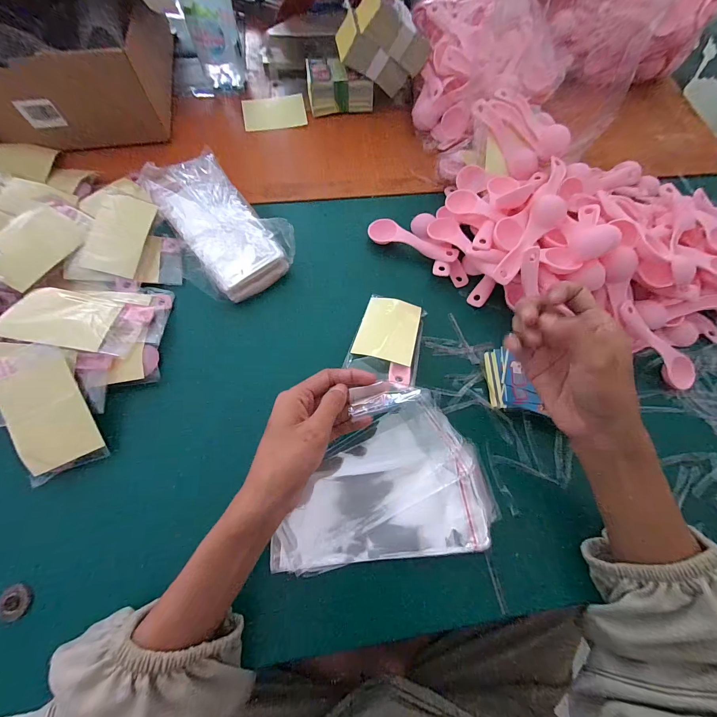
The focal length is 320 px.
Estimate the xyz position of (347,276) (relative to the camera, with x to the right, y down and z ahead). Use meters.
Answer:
(-0.014, -0.104, 0.400)

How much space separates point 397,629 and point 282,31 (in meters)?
0.824

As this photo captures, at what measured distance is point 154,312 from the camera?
0.341 metres

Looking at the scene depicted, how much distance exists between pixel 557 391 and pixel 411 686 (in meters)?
0.349

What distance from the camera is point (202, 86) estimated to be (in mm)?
499

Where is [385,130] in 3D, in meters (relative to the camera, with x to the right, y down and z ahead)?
(0.040, -0.340, 0.470)

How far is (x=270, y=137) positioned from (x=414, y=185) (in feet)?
0.750

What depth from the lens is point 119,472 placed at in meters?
0.324

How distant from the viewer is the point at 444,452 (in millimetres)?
305

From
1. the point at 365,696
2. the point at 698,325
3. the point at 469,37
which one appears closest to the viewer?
the point at 365,696

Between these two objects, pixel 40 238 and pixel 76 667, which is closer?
pixel 76 667

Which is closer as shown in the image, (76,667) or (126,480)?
(76,667)

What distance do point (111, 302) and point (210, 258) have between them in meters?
0.108

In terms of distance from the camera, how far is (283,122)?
1.563 ft

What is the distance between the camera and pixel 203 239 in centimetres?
35.3

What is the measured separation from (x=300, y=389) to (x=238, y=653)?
20.2 cm

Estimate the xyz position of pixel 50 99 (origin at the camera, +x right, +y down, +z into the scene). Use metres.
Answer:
(-0.365, -0.307, 0.374)

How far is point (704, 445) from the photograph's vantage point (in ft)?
1.048

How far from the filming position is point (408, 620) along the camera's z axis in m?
0.372

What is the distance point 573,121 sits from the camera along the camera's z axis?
52.2cm

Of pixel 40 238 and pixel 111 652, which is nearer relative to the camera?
pixel 111 652

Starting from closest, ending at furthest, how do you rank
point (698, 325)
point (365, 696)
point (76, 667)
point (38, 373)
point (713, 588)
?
1. point (76, 667)
2. point (713, 588)
3. point (38, 373)
4. point (365, 696)
5. point (698, 325)

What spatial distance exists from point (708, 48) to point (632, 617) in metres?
1.412
